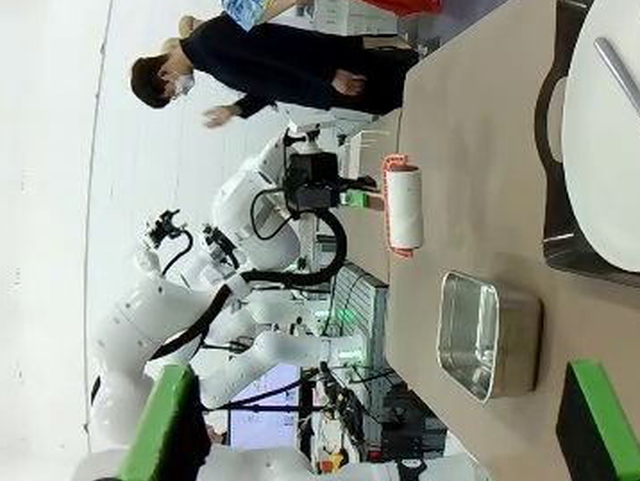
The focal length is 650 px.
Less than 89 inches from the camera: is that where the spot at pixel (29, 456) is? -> no
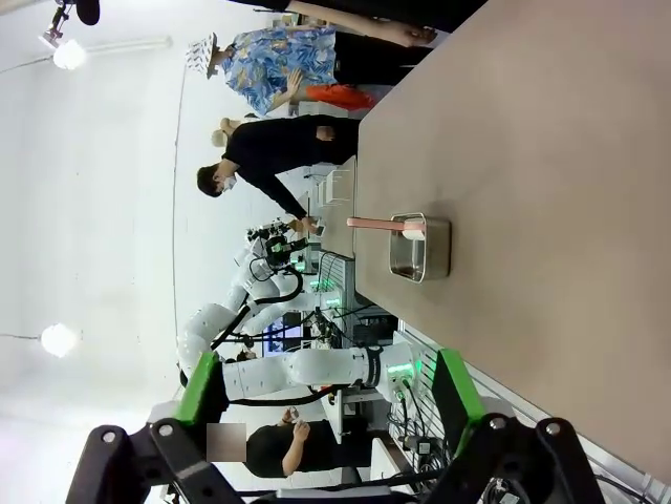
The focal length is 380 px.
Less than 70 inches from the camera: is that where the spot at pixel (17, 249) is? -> no
